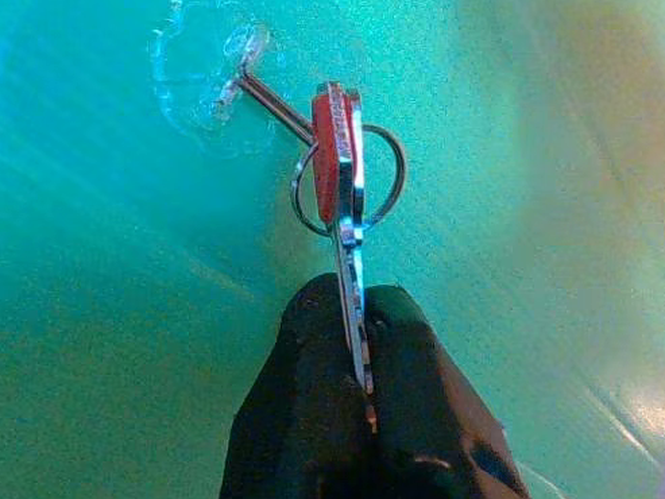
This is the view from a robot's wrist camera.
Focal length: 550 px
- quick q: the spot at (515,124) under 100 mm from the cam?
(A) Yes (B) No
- B
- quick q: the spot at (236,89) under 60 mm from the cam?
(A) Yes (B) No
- B
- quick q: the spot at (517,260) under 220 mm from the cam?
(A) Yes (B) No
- A
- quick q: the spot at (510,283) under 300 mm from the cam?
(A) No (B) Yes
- B
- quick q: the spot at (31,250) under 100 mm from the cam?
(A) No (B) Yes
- B
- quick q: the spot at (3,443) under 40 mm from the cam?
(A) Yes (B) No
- B
